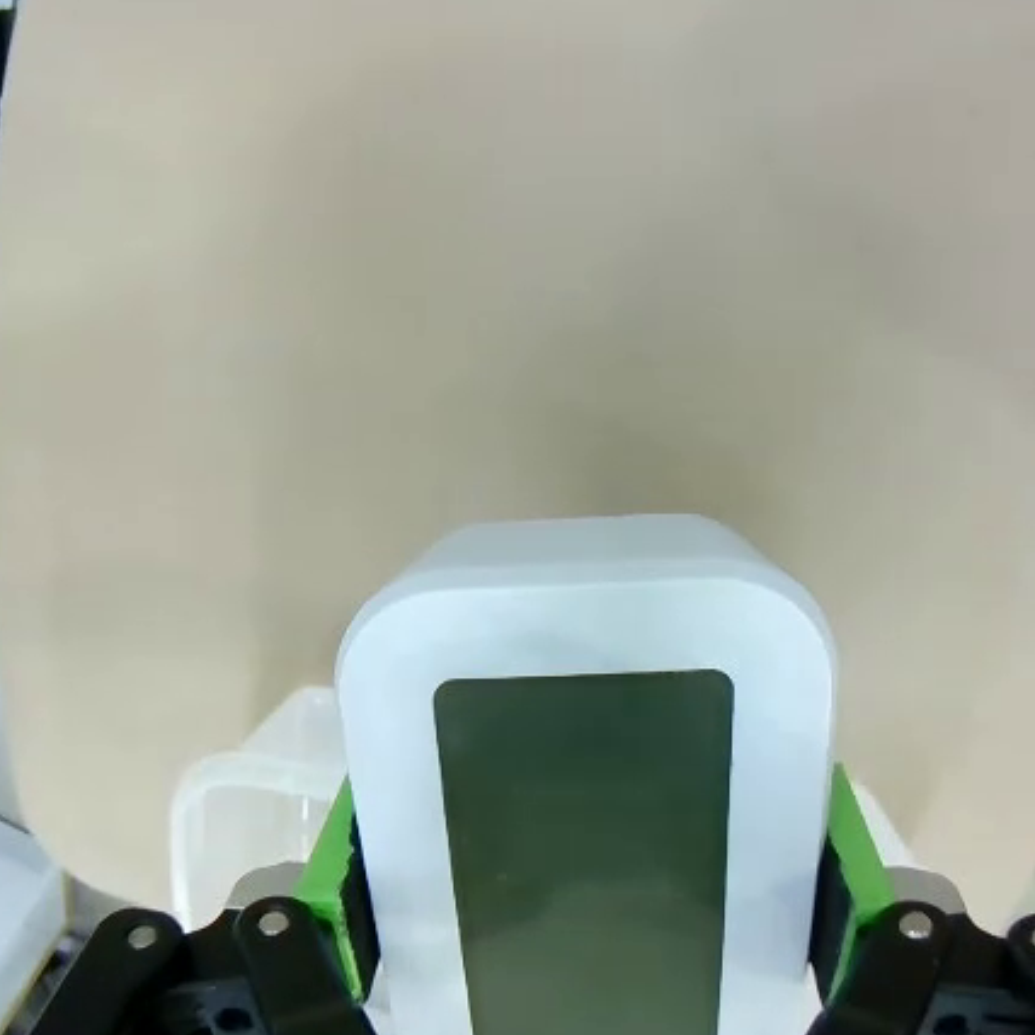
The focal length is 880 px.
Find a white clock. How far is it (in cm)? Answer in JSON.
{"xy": [585, 742], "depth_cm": 10.6}
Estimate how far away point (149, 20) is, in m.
0.300
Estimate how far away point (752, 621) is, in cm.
10.1
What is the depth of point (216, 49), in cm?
30.5
